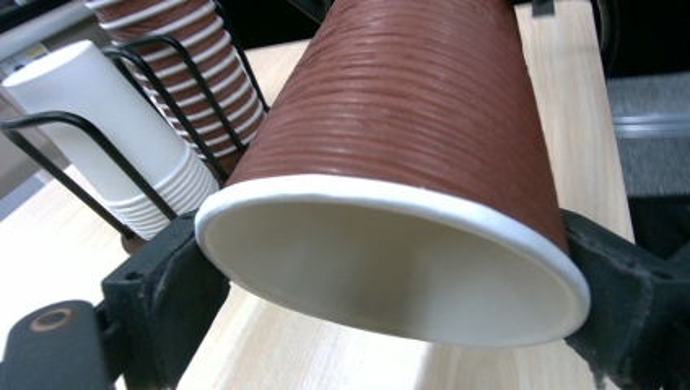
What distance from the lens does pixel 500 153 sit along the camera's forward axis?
6.1 cm

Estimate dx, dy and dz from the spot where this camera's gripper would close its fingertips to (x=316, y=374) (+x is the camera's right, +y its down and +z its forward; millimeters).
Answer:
(-24, 85, 67)

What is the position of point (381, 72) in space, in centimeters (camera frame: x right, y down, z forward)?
(0.7, -2.3, 6.7)

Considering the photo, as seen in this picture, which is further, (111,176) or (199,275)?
(111,176)

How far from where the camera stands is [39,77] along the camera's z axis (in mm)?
196

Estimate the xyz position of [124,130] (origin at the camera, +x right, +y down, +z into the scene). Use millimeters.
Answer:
(-141, -41, 225)

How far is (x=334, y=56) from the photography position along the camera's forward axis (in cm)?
7.5

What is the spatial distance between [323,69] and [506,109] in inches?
1.50

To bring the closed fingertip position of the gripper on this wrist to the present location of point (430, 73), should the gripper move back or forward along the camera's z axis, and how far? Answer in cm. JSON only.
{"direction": "back", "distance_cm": 4.7}

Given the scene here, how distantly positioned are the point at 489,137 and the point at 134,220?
270mm

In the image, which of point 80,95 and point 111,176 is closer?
point 80,95

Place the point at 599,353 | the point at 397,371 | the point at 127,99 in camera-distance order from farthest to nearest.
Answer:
the point at 127,99
the point at 397,371
the point at 599,353

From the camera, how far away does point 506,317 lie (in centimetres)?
8.5

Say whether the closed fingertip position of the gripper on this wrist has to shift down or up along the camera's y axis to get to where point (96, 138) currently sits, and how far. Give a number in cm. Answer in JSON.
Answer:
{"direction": "up", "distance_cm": 4.0}

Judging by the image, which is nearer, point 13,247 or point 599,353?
point 599,353

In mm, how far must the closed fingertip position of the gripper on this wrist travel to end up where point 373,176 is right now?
62

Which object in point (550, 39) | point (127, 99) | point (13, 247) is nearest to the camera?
point (127, 99)

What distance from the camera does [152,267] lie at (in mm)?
67

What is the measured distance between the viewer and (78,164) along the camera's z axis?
9.14 inches

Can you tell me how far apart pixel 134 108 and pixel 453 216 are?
24.7 cm

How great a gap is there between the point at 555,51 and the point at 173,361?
371 millimetres

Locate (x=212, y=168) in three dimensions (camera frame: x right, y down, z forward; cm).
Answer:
(-11.6, -2.4, 30.9)

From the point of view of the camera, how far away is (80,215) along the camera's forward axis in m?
0.365

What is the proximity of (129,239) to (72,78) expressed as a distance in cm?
13.5

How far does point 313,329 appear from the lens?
0.199 metres

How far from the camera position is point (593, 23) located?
1.090ft

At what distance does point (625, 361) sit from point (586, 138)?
218 mm
